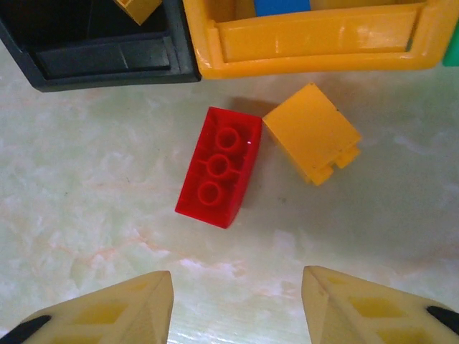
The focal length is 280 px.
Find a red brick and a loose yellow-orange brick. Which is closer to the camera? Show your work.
Red brick: pixel (219, 166), depth ~ 16.0 cm
Loose yellow-orange brick: pixel (310, 132), depth ~ 13.8 cm
Comparison: 13.8 < 16.0
Closer to the camera: loose yellow-orange brick
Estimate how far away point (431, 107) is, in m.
0.155
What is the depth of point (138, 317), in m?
0.064
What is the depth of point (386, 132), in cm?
15.8
